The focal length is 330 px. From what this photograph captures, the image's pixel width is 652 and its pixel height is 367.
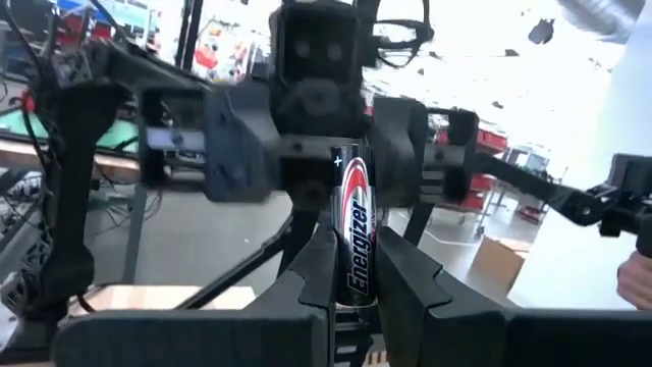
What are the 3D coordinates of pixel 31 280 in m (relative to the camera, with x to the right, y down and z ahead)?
(-0.396, 0.126, 0.436)

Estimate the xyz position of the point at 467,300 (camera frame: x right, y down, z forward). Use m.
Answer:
(0.026, 0.021, 0.061)

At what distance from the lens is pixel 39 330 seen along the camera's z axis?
0.467m

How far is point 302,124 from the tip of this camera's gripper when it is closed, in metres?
0.097

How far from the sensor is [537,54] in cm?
378.5

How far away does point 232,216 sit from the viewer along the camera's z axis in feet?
10.610

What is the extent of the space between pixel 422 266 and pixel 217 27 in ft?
13.900

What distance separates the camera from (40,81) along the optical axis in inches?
14.84

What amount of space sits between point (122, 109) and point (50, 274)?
24.5 cm

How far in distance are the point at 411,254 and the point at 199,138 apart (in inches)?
5.42

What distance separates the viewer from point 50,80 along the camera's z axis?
0.373m

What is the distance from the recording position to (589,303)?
2.472 m

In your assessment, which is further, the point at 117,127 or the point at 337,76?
the point at 117,127

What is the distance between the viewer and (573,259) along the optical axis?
2.622 metres

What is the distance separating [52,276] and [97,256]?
180.4cm

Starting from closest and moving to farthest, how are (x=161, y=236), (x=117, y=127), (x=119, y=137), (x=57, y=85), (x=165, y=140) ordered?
1. (x=165, y=140)
2. (x=57, y=85)
3. (x=119, y=137)
4. (x=117, y=127)
5. (x=161, y=236)

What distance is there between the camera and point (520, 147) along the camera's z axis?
158.01 inches

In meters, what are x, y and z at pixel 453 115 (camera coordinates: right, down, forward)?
(0.077, -0.043, 0.200)

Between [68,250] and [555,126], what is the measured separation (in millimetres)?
4412

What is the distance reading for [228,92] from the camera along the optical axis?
0.159 metres

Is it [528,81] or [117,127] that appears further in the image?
[528,81]

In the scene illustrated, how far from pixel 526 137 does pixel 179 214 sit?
3.943 metres

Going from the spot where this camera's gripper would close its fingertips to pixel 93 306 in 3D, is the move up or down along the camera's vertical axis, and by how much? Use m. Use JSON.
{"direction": "down", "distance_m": 0.196}

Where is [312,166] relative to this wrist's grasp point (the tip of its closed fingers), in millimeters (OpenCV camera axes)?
(-19, -30, 74)

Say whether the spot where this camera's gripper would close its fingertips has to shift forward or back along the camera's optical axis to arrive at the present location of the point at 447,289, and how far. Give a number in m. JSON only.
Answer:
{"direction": "back", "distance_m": 0.044}

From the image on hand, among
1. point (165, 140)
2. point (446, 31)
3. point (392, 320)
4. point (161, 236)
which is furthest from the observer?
point (446, 31)
